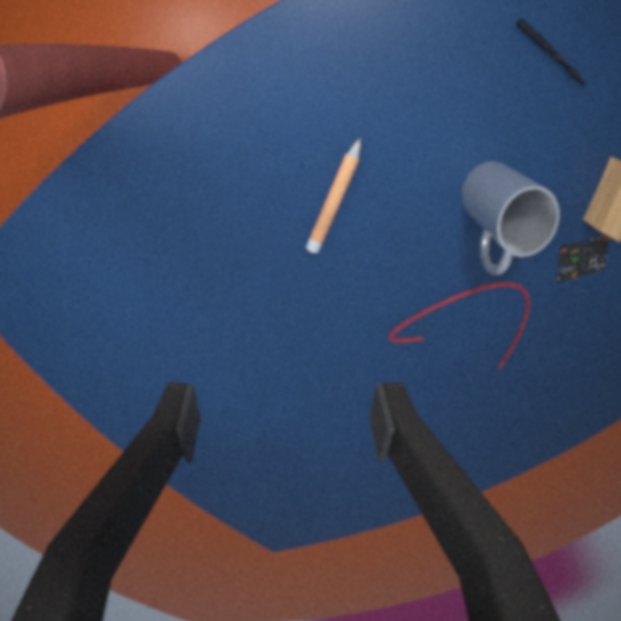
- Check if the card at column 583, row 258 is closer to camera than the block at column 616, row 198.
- nope
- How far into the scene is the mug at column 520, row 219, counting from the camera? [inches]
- about 14.4 in
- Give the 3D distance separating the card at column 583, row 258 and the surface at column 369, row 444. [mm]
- about 414 mm
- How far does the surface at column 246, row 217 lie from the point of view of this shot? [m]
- about 0.390 m
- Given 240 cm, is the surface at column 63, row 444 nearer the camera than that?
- yep
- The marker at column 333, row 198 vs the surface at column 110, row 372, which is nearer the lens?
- the marker at column 333, row 198
